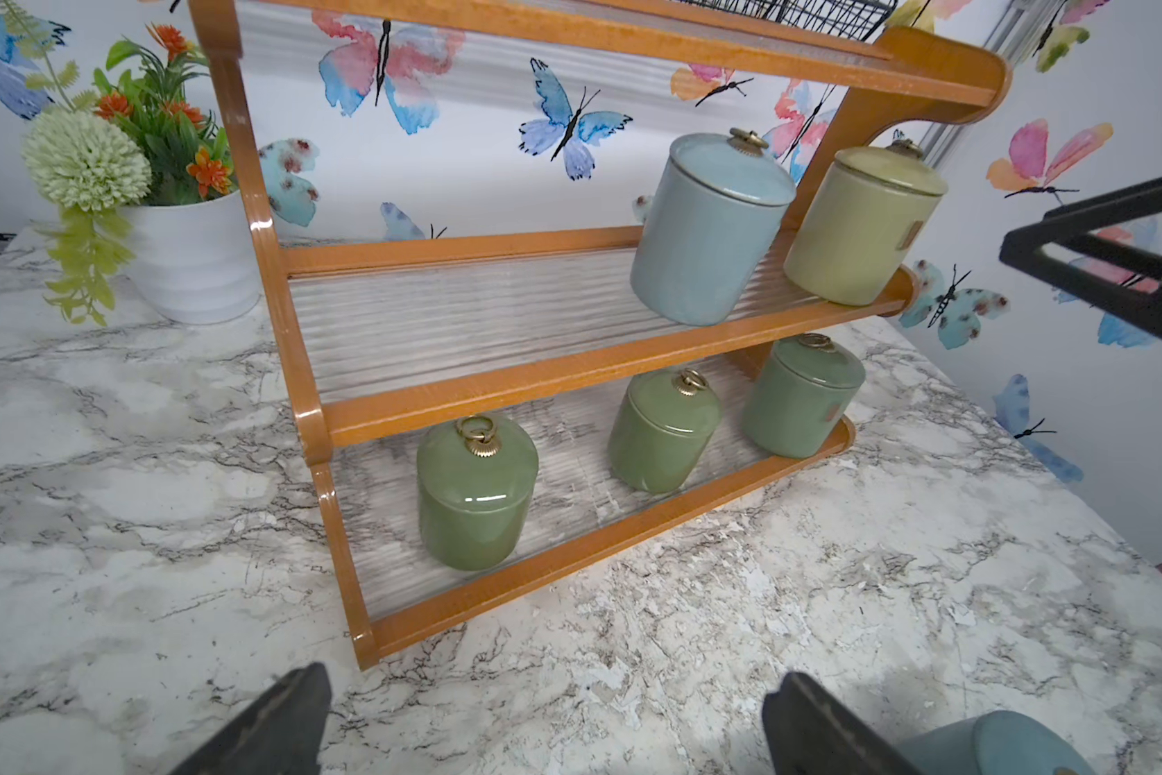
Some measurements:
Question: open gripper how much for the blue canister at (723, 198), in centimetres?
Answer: ~7.5 cm

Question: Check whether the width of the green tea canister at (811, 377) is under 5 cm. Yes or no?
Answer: no

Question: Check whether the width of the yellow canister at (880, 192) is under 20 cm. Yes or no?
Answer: yes

